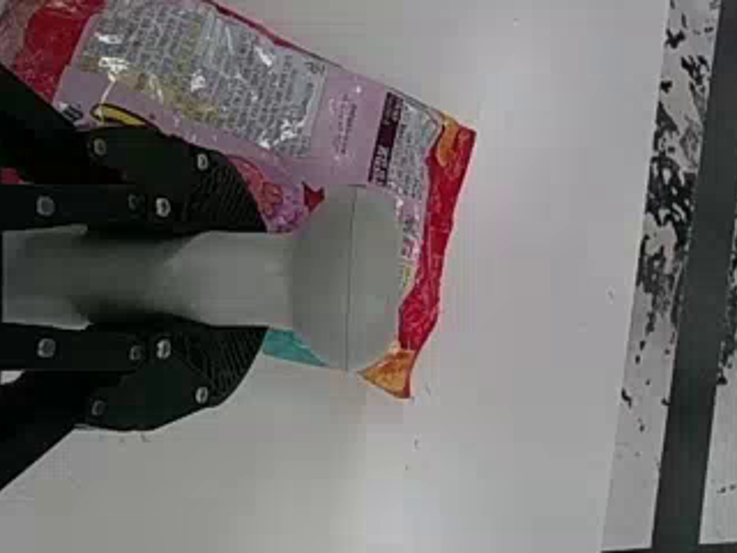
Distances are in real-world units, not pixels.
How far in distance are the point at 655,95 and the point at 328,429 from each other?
0.433 meters

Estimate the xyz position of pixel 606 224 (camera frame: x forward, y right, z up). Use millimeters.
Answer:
(424, 212, 46)

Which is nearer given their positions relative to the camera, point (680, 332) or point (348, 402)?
point (348, 402)

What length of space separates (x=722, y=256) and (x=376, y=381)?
2.154 m

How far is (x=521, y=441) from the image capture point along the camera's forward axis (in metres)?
0.375

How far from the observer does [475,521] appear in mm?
353

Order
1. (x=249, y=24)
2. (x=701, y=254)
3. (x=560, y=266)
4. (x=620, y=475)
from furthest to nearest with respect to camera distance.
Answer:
(x=701, y=254), (x=620, y=475), (x=560, y=266), (x=249, y=24)

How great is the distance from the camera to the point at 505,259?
370 millimetres

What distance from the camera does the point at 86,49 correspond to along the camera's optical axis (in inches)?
8.67

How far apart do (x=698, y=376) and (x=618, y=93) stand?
1804mm

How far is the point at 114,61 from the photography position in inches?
8.79

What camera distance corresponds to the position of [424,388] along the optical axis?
0.336m

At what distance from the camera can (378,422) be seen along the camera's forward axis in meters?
0.320

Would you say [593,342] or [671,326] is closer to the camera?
[593,342]

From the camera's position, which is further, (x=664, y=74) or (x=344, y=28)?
(x=664, y=74)

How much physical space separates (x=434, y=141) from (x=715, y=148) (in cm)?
213.9

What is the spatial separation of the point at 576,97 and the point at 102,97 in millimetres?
354

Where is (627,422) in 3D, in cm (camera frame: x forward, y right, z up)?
(159.3, 86.9, -49.2)

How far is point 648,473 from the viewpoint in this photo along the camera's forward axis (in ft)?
5.391

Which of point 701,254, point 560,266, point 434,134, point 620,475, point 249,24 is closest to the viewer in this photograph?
point 249,24

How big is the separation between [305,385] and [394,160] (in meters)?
0.140

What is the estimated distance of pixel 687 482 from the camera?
175.5cm

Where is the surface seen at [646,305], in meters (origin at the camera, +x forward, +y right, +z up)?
(1.647, 0.965, -0.101)
